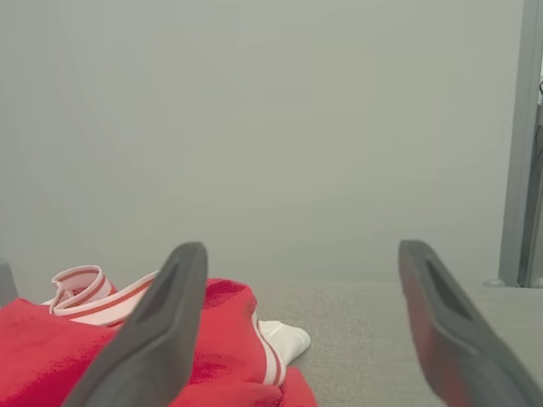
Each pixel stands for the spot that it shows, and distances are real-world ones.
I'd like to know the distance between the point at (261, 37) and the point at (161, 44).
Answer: Around 156 mm.
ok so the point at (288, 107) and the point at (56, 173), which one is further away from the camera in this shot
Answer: The point at (56, 173).
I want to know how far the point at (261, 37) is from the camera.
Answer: Around 700 mm.
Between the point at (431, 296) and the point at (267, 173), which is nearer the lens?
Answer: The point at (431, 296).
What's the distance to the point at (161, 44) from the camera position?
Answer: Around 737 mm.
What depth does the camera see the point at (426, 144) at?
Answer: Around 697 mm.
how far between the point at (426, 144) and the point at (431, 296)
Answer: Around 651 mm.
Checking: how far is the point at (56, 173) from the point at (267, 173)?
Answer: Around 378 mm.
